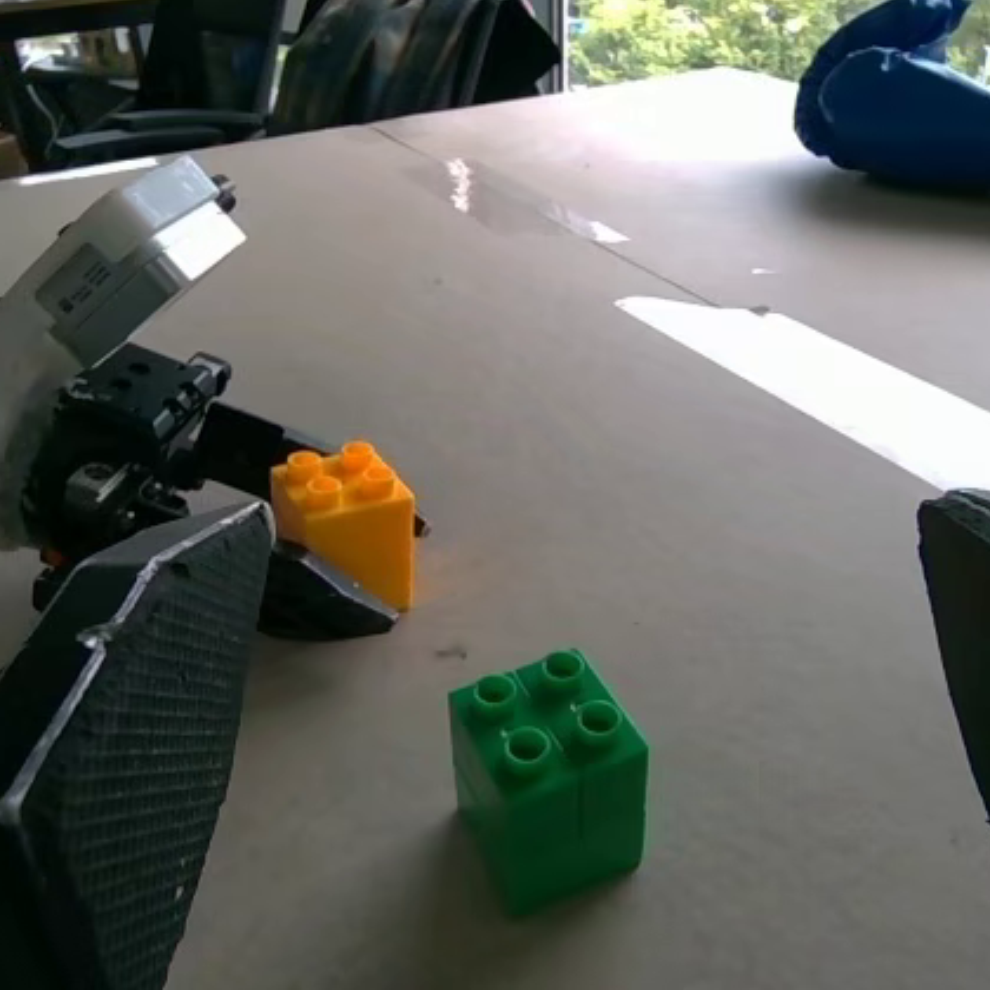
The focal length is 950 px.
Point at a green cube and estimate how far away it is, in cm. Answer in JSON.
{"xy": [548, 774], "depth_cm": 17.6}
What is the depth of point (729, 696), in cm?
23.6
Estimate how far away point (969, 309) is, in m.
0.429
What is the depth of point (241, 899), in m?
0.194
